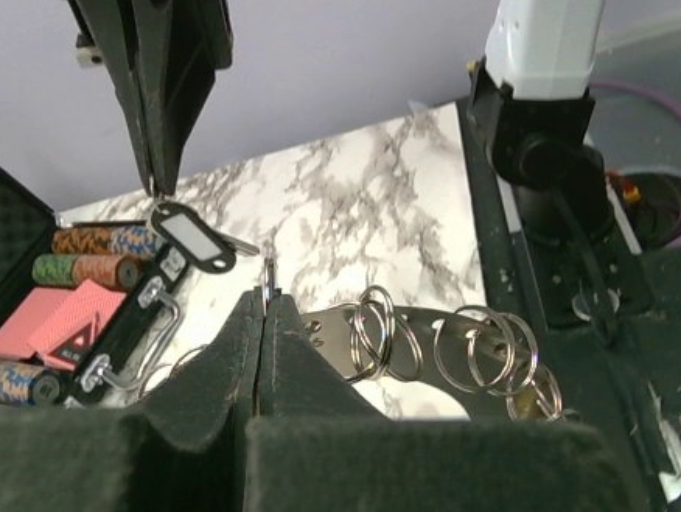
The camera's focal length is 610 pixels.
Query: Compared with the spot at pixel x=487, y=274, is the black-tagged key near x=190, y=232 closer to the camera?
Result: yes
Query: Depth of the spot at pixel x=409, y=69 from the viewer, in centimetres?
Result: About 74.0 cm from the camera.
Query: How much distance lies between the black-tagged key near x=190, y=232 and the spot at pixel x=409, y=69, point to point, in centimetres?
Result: roughly 54.1 cm
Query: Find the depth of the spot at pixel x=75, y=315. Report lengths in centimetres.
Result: 60.4 cm from the camera.
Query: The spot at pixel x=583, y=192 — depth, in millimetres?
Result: I'd estimate 445 mm.
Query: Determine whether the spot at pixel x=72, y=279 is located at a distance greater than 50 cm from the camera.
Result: yes
